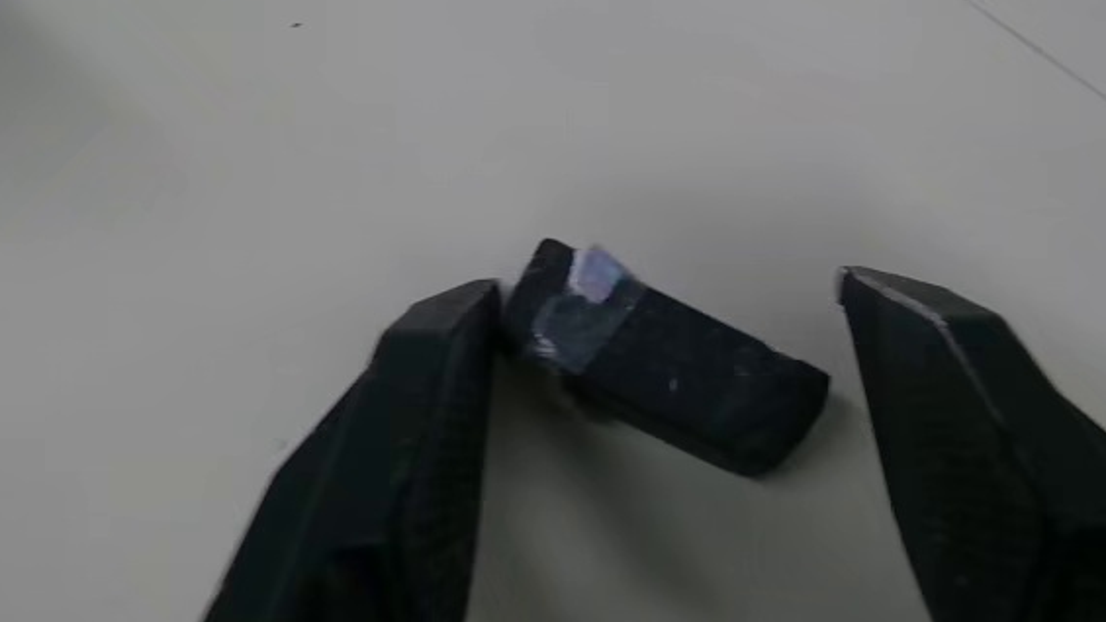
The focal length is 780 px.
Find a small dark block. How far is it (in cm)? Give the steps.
Location: (670, 358)
Endpoints: (518, 284), (802, 441)
Apparent size = √((802 - 518)² + (441 - 284)²) = 325 px
True size ≈ 3.8 cm
Distance = focal length × true size / apparent size = 780 × 3.8 / 325 = 9.1 cm
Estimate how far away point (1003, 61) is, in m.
0.131
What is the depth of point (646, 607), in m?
0.088
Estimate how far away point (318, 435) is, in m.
0.070
